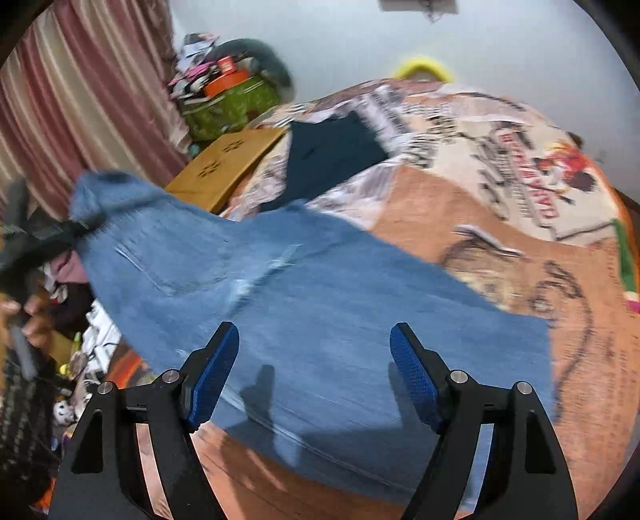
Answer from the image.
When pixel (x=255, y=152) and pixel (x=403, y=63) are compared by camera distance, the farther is pixel (x=403, y=63).
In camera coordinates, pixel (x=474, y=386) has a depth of 6.2 centimeters.
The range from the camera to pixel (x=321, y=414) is 13.6 centimeters.
